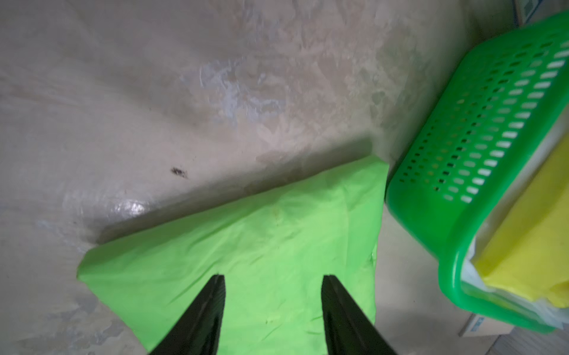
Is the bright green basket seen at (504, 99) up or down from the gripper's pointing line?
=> Up.
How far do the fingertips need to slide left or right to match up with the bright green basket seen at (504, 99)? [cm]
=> 18 cm right.
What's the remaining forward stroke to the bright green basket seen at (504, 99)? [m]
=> 0.10 m.
